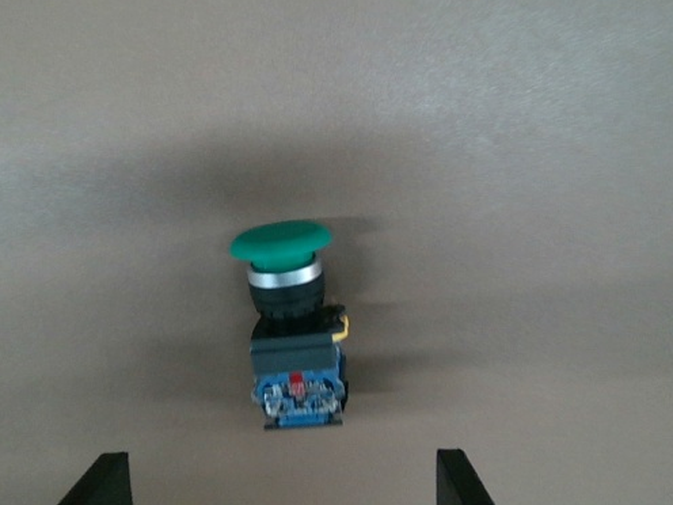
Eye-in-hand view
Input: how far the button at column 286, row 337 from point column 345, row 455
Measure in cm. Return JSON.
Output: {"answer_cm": 7.8}
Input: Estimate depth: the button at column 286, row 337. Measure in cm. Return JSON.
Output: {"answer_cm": 20.0}
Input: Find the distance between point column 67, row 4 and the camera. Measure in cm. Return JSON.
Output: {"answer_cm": 20.6}
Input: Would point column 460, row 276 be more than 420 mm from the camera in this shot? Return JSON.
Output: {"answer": false}
